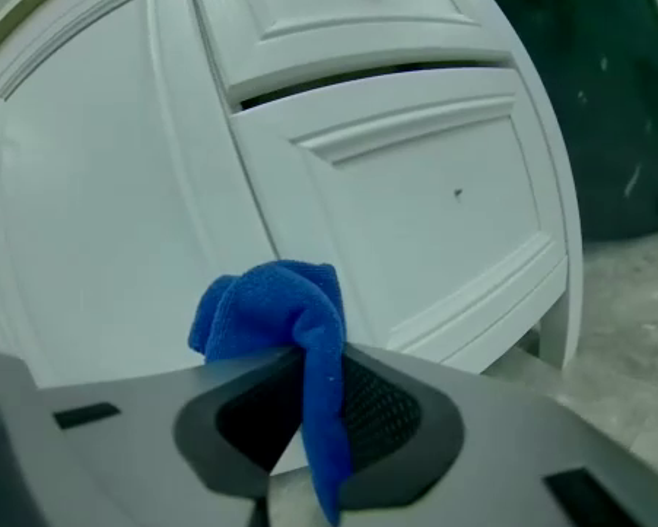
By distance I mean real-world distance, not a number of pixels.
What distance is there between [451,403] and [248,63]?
206mm

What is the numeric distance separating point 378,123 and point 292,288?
126 millimetres

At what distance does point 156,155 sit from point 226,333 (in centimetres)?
12.3

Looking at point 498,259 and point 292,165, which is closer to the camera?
point 292,165

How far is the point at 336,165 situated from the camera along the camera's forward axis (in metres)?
0.136

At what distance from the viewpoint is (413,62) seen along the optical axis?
0.437ft

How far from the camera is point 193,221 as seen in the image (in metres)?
0.126

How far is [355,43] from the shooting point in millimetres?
118

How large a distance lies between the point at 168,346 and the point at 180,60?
0.688 ft

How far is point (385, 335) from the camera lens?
0.558 ft

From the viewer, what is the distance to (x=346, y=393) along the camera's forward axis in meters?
0.101

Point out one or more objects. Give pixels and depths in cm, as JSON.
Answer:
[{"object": "blue cloth", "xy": [273, 308], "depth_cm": 10.3}]

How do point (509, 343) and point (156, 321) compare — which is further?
point (509, 343)

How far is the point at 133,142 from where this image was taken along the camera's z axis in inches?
4.17

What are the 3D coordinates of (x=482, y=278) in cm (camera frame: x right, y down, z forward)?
(14.2, 1.6, 18.2)

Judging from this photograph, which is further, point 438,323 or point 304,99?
point 438,323

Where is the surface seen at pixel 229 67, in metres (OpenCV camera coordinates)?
(-0.068, -0.131, 0.107)

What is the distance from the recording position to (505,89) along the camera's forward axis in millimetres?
150
